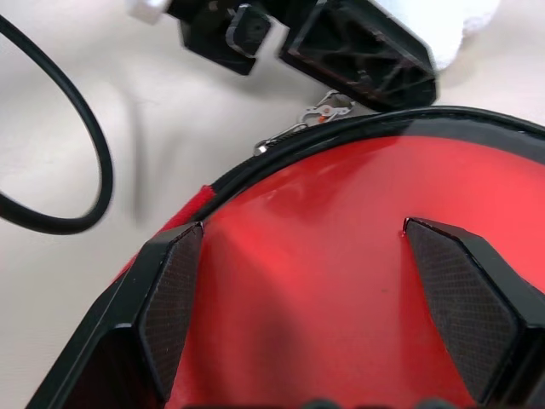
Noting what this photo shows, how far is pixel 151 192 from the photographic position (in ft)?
0.463

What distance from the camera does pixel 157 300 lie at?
0.214 ft

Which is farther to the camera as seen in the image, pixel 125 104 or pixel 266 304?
pixel 125 104

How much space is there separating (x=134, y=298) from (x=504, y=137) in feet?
0.432

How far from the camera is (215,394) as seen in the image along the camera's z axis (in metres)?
0.083

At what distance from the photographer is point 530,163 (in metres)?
0.115

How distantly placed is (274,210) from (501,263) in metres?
0.063

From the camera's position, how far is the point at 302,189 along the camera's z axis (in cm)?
11.4

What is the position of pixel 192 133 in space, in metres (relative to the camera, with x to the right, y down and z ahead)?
(-0.036, -0.032, 0.157)

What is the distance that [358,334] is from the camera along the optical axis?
0.094 m

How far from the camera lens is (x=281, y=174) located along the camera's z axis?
11.4 centimetres

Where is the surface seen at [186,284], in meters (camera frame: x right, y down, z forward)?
(-0.020, 0.020, 0.082)

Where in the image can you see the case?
[341,281]

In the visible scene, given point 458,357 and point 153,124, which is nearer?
point 458,357

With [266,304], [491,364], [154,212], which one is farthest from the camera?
[154,212]

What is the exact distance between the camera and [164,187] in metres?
0.142

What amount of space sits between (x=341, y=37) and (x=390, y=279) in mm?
76

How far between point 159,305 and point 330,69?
0.304 ft
